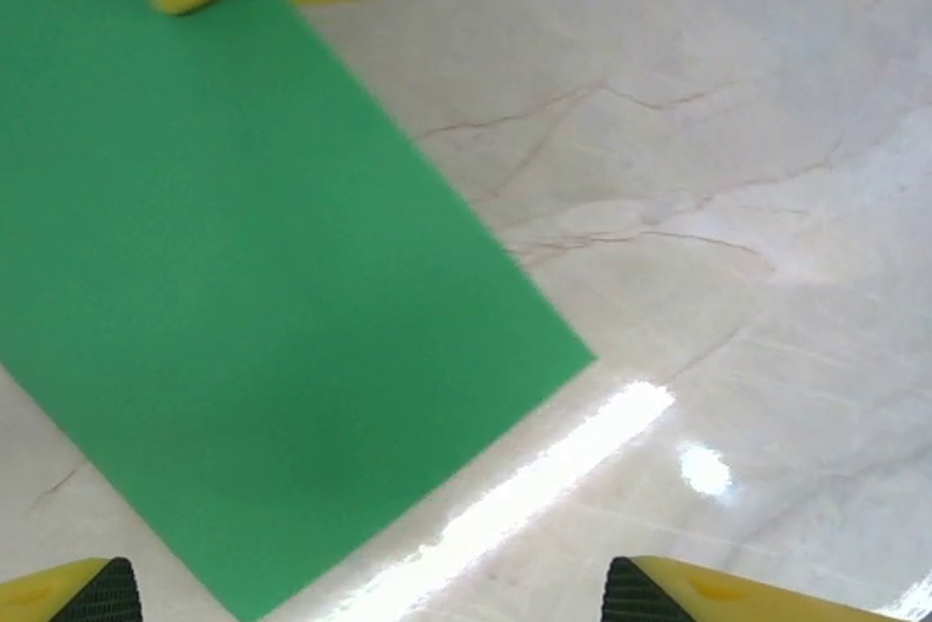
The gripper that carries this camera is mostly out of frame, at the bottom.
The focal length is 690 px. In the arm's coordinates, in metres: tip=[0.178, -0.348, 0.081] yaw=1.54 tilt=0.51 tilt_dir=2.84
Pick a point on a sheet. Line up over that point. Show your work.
Sheet: pixel (216, 259)
Spot straight below the gripper: (333, 518)
Error right in the image ≈ -0.023 m
Error up in the image ≈ 0.050 m
Image right, in the arm's axes = (cos(yaw), sin(yaw)) = (cos(1.54), sin(1.54)) = (0.031, 1.000)
Image up, in the arm's axes = (-sin(yaw), cos(yaw)) = (-1.000, 0.031)
Move = error right × image right + error up × image up = -0.023 × (0.031, 1.000) + 0.050 × (-1.000, 0.031) = (-0.051, -0.021) m
New position = tip + move = (0.178, -0.348) + (-0.051, -0.021) = (0.127, -0.369) m
Length of the move = √((-0.051)² + (-0.021)²) = 0.055 m
Lined up already (within 0.02 m)? 0.055 ≥ 0.02, so no
